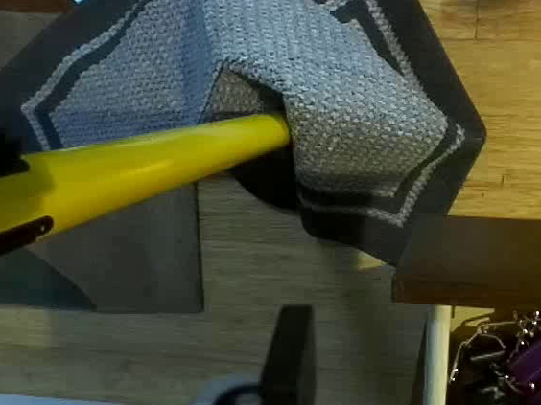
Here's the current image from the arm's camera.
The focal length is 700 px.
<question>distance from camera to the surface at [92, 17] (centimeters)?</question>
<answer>149.5cm.</answer>
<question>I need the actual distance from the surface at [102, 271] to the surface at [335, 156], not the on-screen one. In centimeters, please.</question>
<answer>66.7cm.</answer>
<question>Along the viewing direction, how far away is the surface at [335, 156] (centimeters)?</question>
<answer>124.6cm.</answer>
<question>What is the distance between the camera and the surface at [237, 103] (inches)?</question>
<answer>47.9in.</answer>
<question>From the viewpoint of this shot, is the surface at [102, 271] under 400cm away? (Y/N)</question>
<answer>Y.</answer>
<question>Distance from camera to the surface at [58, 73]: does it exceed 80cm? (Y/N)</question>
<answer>Y.</answer>
